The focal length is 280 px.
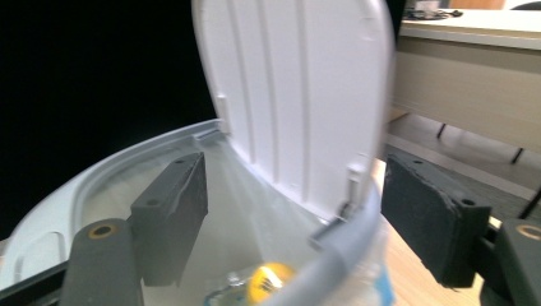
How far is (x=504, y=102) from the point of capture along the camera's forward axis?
4.363ft

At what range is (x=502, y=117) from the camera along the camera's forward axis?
136.0 cm

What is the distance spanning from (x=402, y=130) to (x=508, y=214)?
88.6 centimetres

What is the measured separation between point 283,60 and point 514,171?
1.957 m

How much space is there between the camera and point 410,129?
6.722 feet

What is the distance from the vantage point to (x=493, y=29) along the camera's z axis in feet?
4.182

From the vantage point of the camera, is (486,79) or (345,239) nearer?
(345,239)

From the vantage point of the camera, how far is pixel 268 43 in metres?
0.173

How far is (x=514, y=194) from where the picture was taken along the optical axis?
140.8 centimetres

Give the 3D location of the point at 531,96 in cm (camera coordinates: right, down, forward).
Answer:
(117.6, -25.4, 124.1)

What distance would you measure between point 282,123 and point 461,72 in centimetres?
162.7

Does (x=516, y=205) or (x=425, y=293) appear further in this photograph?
(x=516, y=205)

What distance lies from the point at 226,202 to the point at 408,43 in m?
1.691

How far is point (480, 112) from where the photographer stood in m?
1.431

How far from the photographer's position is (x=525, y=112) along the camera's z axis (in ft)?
4.203

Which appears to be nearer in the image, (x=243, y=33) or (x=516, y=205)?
(x=243, y=33)

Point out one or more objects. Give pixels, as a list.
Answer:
- yellow-capped bottle (268, 283)

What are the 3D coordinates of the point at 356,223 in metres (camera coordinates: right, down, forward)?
(0.045, 0.037, 0.143)
